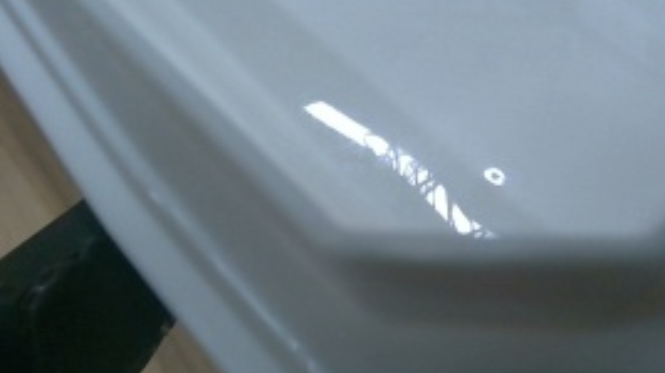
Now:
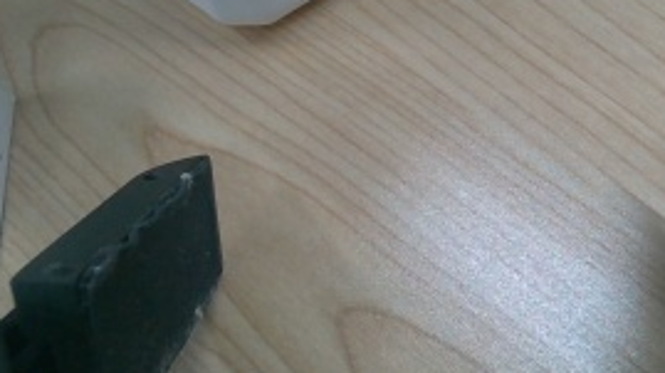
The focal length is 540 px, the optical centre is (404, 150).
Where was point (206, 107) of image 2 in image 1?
out of view
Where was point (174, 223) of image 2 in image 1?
on the gripper
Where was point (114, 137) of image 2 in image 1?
out of view
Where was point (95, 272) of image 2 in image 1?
on the gripper
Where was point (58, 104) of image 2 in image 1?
out of view
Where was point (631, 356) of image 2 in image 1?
out of view
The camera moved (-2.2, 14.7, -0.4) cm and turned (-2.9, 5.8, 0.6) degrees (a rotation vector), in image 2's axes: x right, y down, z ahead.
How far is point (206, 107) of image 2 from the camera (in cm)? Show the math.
Match in image 1: out of view, so can't triangulate
Depth by eye ≈ 11.7 cm
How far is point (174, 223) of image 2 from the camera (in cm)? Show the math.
Match in image 1: it moves with the camera, so can't triangulate
Depth by eye ≈ 7.4 cm
